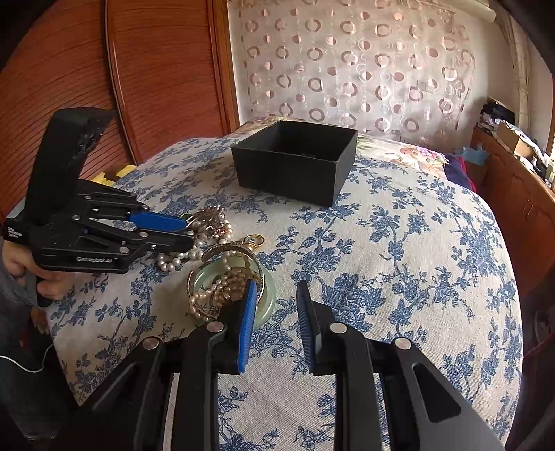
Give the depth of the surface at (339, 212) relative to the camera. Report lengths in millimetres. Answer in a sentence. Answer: Relative to the camera, the surface at (339, 212) sits at a depth of 226mm.
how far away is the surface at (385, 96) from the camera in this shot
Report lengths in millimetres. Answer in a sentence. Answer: The surface at (385, 96) appears at a camera distance of 1456mm.
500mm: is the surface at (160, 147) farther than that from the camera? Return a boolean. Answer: True
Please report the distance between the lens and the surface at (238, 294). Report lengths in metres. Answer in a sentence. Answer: In this image, the depth of the surface at (238, 294) is roughly 0.156m.
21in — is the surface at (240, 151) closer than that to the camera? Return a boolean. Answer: True
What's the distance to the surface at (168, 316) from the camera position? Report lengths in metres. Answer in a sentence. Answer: The z-distance from the camera to the surface at (168, 316) is 0.151m.
